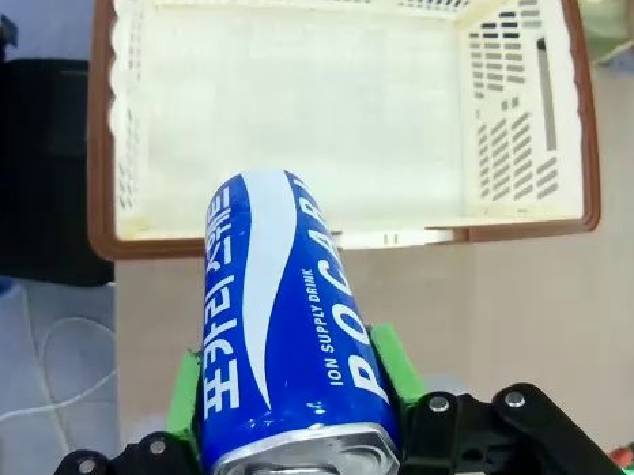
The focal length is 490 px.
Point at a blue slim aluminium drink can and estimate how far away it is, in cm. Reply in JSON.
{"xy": [301, 428], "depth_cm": 9.4}
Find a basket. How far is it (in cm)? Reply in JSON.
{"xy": [388, 57], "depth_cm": 52.8}
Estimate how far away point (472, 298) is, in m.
0.543
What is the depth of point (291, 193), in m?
0.180
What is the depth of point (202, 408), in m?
0.113
